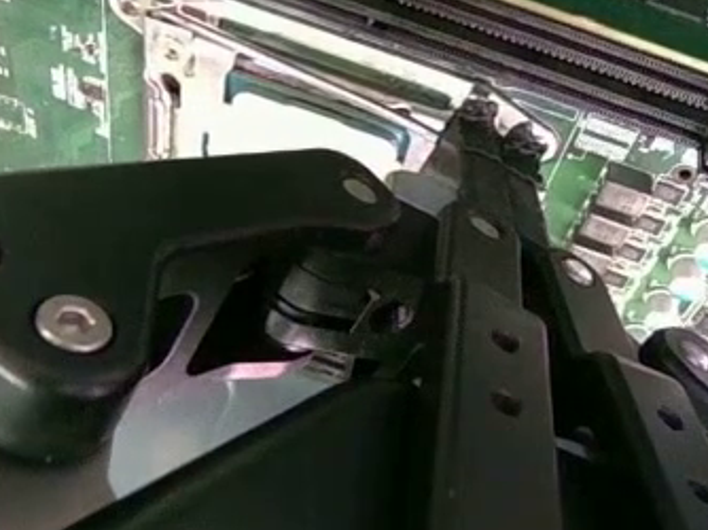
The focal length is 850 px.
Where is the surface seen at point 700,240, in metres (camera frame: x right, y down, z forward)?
(0.075, -0.005, 0.178)

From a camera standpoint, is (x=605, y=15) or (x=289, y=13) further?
(x=289, y=13)

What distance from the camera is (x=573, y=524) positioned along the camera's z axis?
0.081 meters

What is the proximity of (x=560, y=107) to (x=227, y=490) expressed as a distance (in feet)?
0.417

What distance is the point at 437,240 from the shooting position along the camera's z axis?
118 millimetres

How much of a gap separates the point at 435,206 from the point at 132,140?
11.4 cm

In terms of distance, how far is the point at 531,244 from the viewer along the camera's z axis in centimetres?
13.0

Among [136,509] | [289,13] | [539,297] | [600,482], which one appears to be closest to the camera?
[136,509]

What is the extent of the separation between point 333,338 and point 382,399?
2.8 centimetres

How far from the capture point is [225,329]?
10.6 cm

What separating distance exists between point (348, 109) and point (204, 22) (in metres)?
0.036

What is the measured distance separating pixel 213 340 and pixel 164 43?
10.0 centimetres

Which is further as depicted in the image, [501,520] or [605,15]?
[605,15]

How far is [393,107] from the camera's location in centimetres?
17.9

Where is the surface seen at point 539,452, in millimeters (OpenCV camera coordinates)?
(17, 17, 77)

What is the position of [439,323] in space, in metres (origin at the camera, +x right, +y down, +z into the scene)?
(0.009, 0.006, 0.092)

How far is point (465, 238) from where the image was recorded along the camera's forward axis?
115 millimetres

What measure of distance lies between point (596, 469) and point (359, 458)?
28 mm

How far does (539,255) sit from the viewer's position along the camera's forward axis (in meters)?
0.128

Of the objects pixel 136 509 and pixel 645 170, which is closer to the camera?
pixel 136 509

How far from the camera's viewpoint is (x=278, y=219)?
0.325 feet

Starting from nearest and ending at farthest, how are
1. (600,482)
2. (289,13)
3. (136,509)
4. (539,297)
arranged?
(136,509), (600,482), (539,297), (289,13)

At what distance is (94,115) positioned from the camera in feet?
0.706
